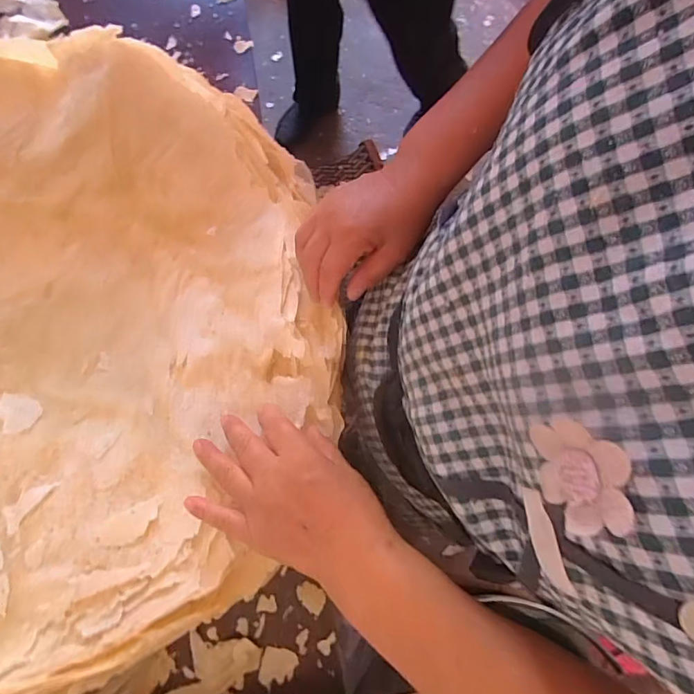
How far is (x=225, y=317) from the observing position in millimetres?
416

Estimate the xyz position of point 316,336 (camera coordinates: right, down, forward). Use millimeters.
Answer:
(-28, -11, 394)

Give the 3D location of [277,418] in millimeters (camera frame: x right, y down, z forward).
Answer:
(-54, 51, 345)

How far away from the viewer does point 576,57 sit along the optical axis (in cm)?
17.4

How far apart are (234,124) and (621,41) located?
0.34m

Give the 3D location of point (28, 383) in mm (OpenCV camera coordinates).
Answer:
(-298, 33, 408)

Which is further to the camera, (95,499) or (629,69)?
(95,499)

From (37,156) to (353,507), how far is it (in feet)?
1.39

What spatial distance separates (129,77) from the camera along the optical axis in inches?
14.78

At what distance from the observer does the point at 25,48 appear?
1.284 ft

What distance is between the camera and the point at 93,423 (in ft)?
1.29

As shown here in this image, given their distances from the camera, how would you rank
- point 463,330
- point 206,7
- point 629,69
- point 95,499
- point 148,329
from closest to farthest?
1. point 629,69
2. point 463,330
3. point 95,499
4. point 148,329
5. point 206,7

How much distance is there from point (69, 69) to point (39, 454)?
14.09 inches

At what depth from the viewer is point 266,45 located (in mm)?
1485

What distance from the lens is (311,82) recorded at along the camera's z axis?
1388mm

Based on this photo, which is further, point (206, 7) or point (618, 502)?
point (206, 7)

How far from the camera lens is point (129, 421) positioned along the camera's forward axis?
0.39 metres

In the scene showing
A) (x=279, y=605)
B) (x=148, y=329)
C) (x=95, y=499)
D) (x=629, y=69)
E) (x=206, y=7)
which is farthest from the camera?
(x=206, y=7)

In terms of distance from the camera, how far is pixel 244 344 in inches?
16.03

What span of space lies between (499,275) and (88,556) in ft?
1.14

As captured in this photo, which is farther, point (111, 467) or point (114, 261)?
point (114, 261)

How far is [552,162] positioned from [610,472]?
11.3cm

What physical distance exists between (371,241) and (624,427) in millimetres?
217
